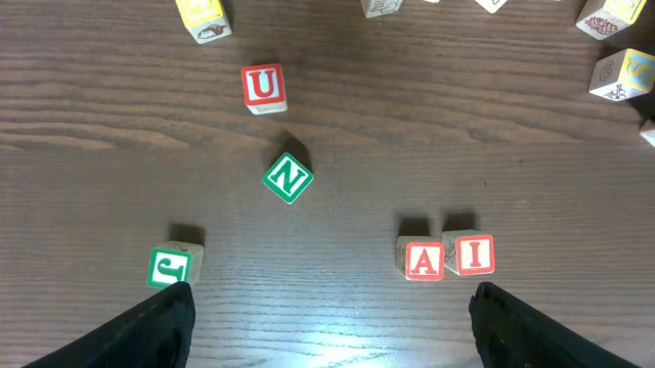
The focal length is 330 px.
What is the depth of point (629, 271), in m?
0.298
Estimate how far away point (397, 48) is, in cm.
28.7
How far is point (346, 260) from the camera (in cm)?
28.5
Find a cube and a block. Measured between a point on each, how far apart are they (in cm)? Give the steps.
Cube: pixel (420, 249), depth ≈ 25.5 cm
Block: pixel (176, 257), depth ≈ 24.7 cm
Difference across the image ≈ 18.4 cm
Depth difference = 25.5 - 24.7 = 0.8 cm
Total distance = √(difference across the image² + depth difference²) = √(18.4² + 0.8²) = 18.4 cm
